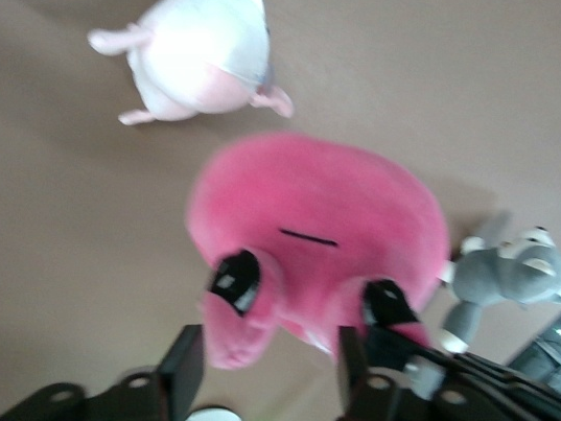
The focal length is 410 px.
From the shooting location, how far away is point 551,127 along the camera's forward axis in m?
0.685

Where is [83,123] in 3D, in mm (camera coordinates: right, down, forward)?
(-214, -94, 444)

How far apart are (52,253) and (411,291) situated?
0.447 meters

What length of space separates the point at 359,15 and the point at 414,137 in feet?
0.656

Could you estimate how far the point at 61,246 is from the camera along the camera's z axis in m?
0.502

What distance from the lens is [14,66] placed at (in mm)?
401

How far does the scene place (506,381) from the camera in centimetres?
15.1

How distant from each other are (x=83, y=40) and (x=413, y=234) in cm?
37.6

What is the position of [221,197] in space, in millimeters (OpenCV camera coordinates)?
(-35, -8, 246)

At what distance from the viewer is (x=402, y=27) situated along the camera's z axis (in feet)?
1.673

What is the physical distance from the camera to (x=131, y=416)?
0.097 metres

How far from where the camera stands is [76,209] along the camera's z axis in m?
0.487

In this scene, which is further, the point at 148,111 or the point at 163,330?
the point at 163,330

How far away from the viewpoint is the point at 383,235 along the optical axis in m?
0.225

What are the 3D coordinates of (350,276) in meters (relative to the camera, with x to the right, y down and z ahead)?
(0.038, 0.036, 0.221)

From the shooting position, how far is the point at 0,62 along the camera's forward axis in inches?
15.58

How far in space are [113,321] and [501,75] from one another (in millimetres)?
676

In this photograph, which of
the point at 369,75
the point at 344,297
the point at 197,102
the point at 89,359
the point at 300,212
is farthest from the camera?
the point at 89,359

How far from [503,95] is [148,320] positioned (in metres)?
0.638

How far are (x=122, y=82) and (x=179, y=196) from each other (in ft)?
0.498

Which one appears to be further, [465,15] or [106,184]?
[465,15]

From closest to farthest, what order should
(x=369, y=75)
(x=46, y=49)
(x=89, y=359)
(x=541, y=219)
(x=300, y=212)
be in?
(x=300, y=212) → (x=46, y=49) → (x=369, y=75) → (x=89, y=359) → (x=541, y=219)

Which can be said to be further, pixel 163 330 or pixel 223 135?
pixel 163 330
